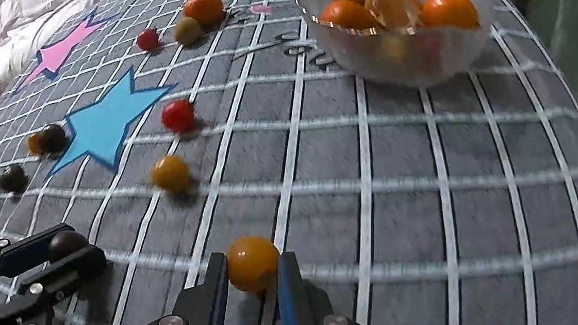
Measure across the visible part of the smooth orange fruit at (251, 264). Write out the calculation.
Actual size ≈ 2.3 cm
Opposite edges: (248, 293), (254, 236)
Size in the image = √((254 − 248)² + (293 − 236)²) = 57 px
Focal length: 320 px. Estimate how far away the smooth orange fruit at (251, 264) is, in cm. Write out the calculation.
Depth = focal length × actual size ÷ size in the image = 320 × 2.3 ÷ 57 = 12.9 cm
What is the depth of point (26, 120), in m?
0.33
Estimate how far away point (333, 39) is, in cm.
15.6
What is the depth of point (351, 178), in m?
0.15
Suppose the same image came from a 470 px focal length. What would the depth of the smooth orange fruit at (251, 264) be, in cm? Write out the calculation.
Depth = focal length × actual size ÷ size in the image = 470 × 2.3 ÷ 57 = 19.0 cm
